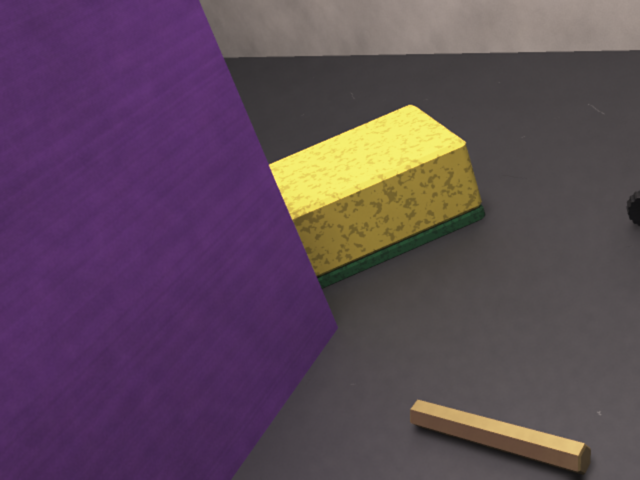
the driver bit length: 6 centimeters.
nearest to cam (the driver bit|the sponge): The driver bit.
